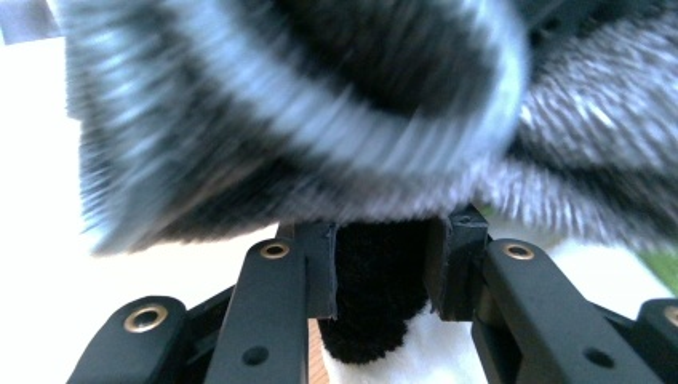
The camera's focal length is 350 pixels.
Tell me how far into the scene the point at column 475, row 229 sits, measured from the camera. (in m) Roughly is fine. Answer in JSON.
Answer:
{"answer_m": 0.08}
For this image, determine the depth of the point at column 288, row 271. (in m) Roughly is fine. Answer in JSON.
Answer:
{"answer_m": 0.07}
Distance of the point at column 475, row 229 relative to the point at column 322, row 292? (in m) Roughly is fine. Answer in JSON.
Answer:
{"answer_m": 0.04}
